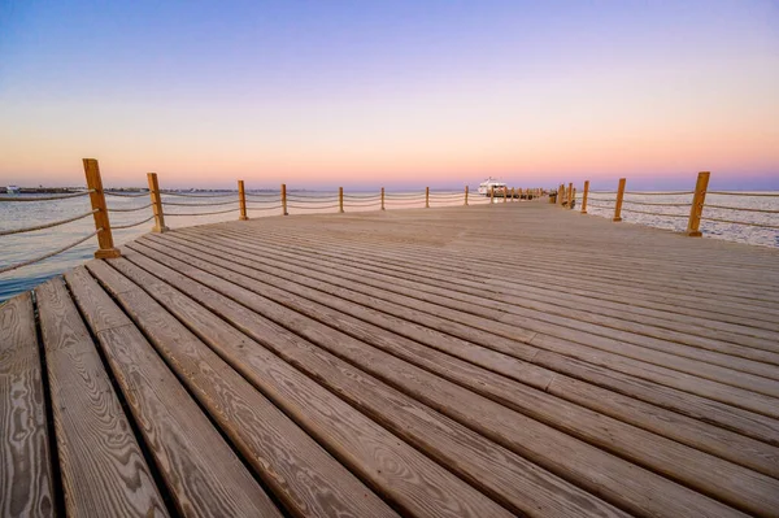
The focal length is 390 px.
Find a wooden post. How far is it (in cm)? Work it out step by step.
Pixel: (99, 210)
Edge pixels: (90, 159), (108, 257)
Size in the image = √((108 - 90)² + (257 - 159)²) = 100 px
True size ≈ 105.0 cm
Distance from the camera = focal length · true size / size in the image = 390 · 105.0 / 100 = 409.5 cm
